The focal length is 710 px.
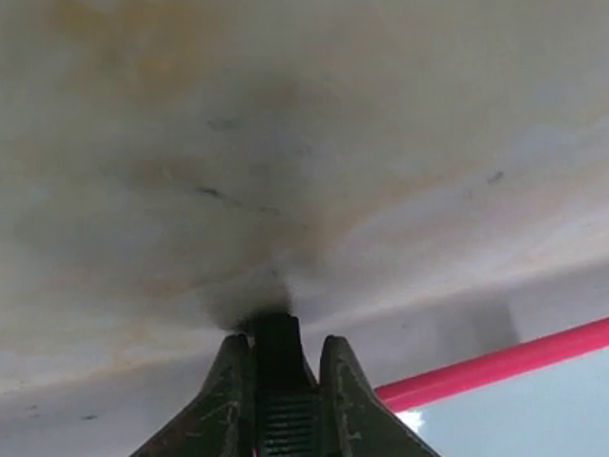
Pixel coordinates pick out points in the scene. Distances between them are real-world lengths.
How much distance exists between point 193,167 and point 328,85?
0.017 m

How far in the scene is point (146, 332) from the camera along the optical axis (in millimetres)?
124

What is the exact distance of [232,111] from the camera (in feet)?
0.204

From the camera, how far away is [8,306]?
0.309 ft

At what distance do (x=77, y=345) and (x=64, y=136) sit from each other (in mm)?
69

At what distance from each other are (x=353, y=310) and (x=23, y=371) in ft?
0.217

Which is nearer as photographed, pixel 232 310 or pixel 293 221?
pixel 293 221

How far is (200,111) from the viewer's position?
0.061 metres

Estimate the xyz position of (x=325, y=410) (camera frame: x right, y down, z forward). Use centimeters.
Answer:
(0.3, 2.5, 9.7)

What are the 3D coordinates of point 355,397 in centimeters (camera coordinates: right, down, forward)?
(0.7, 2.4, 9.8)

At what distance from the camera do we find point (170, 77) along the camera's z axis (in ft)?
0.180

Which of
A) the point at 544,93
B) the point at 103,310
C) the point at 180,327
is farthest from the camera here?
the point at 180,327

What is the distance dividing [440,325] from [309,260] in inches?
3.20

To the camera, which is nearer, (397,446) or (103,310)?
(397,446)

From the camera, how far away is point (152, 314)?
4.53 inches

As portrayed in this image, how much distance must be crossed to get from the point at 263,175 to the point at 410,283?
7.2cm

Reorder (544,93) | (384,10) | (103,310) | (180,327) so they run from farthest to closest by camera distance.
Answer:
(180,327), (103,310), (544,93), (384,10)

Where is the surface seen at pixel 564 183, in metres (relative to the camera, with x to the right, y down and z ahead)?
(0.040, -0.007, 0.107)

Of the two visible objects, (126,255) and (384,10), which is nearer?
(384,10)

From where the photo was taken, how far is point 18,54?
1.89 inches

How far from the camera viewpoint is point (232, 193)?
7.8 centimetres

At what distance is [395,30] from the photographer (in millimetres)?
57
